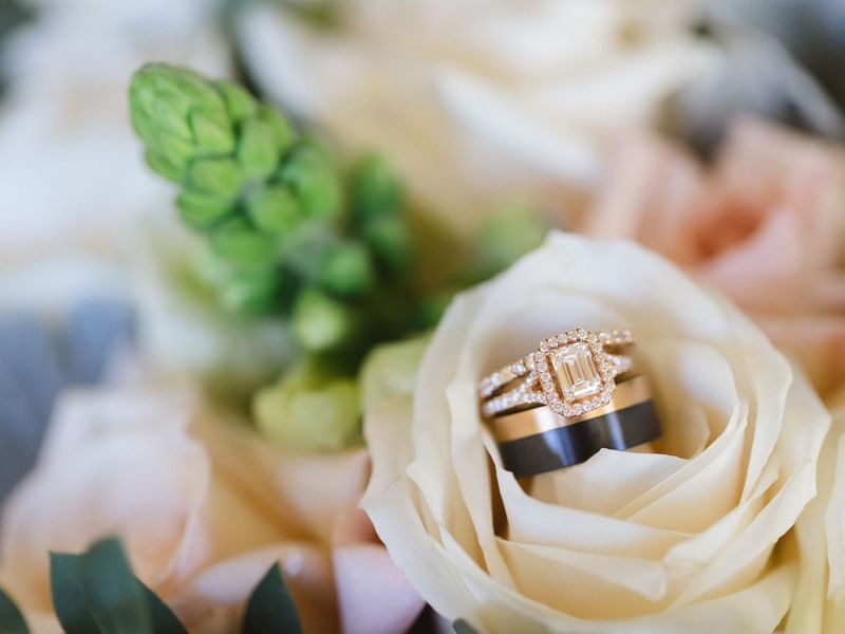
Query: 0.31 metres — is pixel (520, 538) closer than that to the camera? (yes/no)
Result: Yes.
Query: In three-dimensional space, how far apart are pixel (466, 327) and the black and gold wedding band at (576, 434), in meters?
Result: 0.020 metres.
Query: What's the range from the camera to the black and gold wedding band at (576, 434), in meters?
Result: 0.157 metres.
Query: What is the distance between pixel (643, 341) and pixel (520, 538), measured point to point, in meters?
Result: 0.033 metres.
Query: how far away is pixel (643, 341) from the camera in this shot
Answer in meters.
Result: 0.166 metres.
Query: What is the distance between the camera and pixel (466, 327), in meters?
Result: 0.163 metres.
